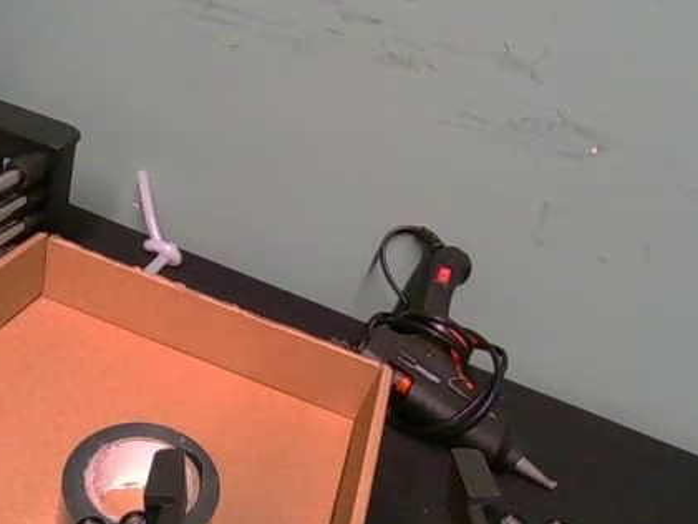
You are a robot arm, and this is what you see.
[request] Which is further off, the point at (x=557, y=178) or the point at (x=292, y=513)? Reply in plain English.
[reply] Looking at the point at (x=557, y=178) and the point at (x=292, y=513), the one further back is the point at (x=557, y=178).
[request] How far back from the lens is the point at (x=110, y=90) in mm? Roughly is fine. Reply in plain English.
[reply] In camera coordinates, the point at (x=110, y=90) has a depth of 411 millimetres.
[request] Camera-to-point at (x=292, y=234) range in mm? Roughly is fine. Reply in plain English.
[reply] In this image, the depth of the point at (x=292, y=234) is roughly 424 millimetres.
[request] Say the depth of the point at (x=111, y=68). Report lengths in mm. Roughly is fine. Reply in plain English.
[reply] The point at (x=111, y=68) sits 405 millimetres from the camera.
